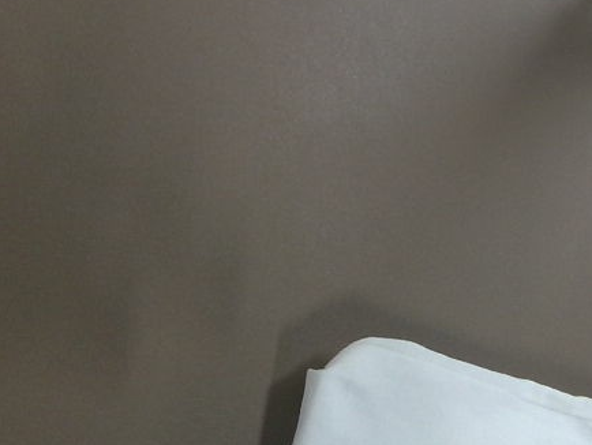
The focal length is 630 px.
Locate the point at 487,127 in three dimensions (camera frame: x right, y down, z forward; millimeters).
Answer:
(95, -47, 306)

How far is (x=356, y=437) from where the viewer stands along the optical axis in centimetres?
23.0

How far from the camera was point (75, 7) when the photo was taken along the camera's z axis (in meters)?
0.226

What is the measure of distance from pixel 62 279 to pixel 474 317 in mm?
172

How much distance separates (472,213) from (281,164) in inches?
3.89

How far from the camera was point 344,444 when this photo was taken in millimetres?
228

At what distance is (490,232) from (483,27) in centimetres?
10.9

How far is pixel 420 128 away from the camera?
0.287m

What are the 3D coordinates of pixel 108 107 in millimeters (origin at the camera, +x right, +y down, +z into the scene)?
(-65, -40, 224)

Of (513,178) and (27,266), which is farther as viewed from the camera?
(513,178)

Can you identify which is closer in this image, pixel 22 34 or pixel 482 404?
pixel 22 34

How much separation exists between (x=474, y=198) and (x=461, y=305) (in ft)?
0.167

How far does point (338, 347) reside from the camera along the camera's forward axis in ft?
0.817

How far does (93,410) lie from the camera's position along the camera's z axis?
20.4cm

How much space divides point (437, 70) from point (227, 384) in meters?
0.174

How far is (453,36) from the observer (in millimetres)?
308

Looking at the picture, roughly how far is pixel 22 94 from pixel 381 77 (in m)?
0.147

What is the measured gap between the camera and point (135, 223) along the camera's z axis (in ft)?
0.726

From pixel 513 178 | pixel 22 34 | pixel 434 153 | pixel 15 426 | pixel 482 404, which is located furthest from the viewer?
pixel 513 178

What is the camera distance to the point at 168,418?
0.214m

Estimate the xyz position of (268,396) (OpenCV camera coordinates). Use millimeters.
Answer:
(-10, 62, 232)

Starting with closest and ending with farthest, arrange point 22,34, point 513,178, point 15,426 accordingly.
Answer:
point 15,426, point 22,34, point 513,178

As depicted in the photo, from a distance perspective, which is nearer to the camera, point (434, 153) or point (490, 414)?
point (490, 414)
